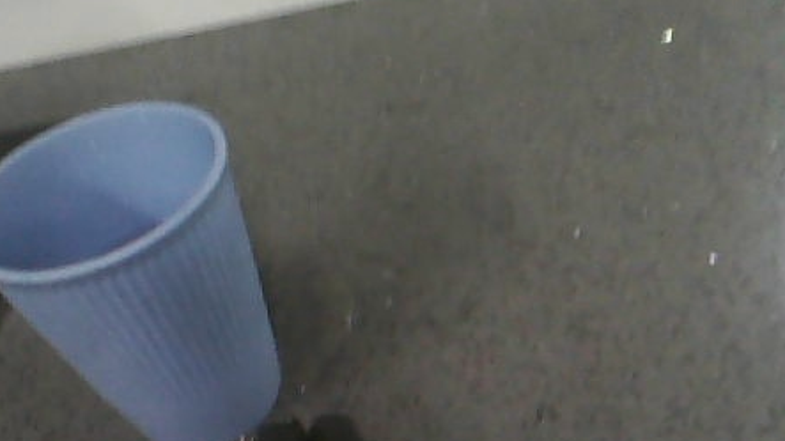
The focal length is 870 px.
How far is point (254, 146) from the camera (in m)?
0.438
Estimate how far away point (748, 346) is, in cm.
28.1
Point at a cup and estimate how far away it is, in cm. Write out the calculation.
Location: (107, 231)
Opposite edges: (35, 137), (279, 377)
Apparent size = √((279 - 35)² + (377 - 137)²) = 342 px
Real size ≈ 11.5 cm
Depth = focal length · real size / apparent size = 870 · 11.5 / 342 = 29.3 cm
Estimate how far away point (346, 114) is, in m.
0.440
